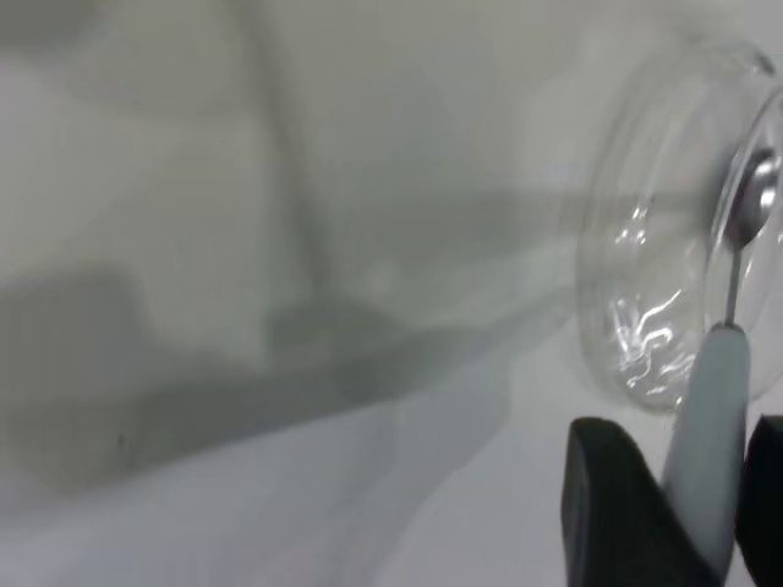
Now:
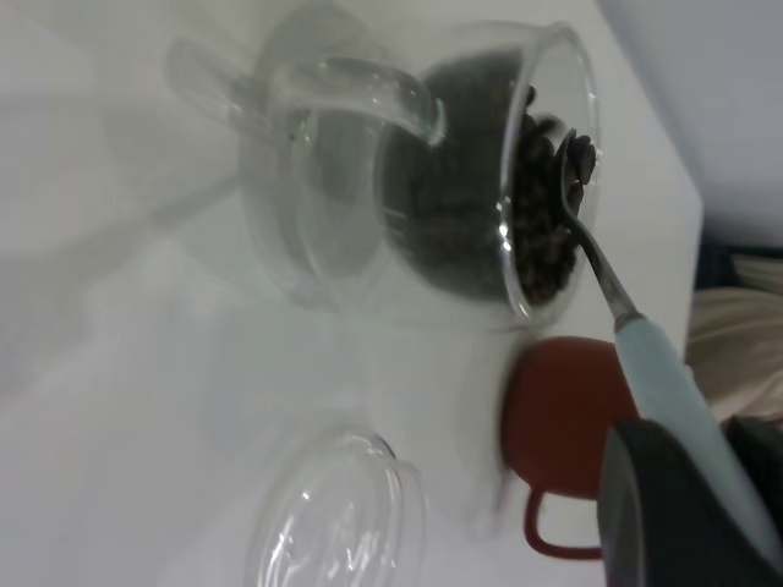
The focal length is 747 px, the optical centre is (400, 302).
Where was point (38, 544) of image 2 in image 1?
[325, 146]
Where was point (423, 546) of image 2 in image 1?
out of view
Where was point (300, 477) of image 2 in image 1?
[657, 123]
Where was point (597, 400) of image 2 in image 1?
out of view
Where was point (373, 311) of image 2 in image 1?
out of view
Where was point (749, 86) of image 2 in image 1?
out of view
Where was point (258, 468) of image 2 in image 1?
[605, 96]
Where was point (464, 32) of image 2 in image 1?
out of view
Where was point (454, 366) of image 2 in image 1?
out of view
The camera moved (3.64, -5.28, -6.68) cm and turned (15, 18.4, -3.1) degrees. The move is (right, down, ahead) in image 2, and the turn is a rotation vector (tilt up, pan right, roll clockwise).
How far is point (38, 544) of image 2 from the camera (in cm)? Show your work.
In image 1: (325, 146)
Lens distortion: small
Corrected for the turn = (325, 146) rotated by (-15, -18.4, 3.1) degrees = (73, 330)
Parallax in y = 330 - 544 = -214 px
Pixels from centre = 330 - 302 = 28 px
Depth = (focal length * move down - pixels from centre * move ahead) / parallax = (747 * (-5.28) - 28 * (-6.68)) / (-214) = (-3944.16 - (-187.04)) / (-214) = -3757.12 / (-214) = 17.6 cm
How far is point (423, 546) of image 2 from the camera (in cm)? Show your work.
In image 1: out of view, so can't triangulate
Depth by eye: about 35.6 cm
